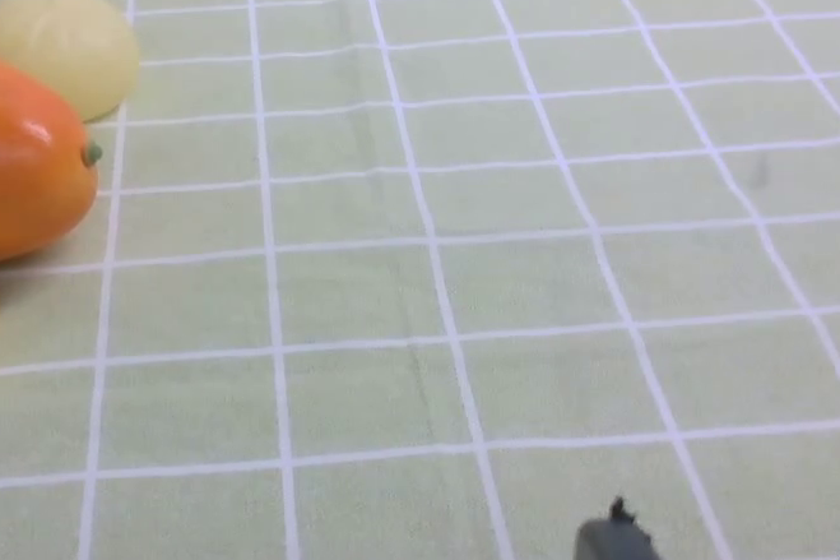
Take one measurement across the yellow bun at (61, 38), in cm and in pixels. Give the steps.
Real size ≈ 5.2 cm
Endpoints: (1, 0), (135, 86)
Size in the image = √((135 - 1)² + (86 - 0)²) = 159 px
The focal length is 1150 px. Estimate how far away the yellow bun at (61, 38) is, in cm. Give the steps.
Depth = focal length · real size / size in the image = 1150 · 5.2 / 159 = 37.6 cm
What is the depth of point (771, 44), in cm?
41.4
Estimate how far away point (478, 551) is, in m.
0.261
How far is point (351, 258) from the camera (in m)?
0.338
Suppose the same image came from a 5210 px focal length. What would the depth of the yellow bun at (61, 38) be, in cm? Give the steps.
Depth = focal length · real size / size in the image = 5210 · 5.2 / 159 = 170.4 cm
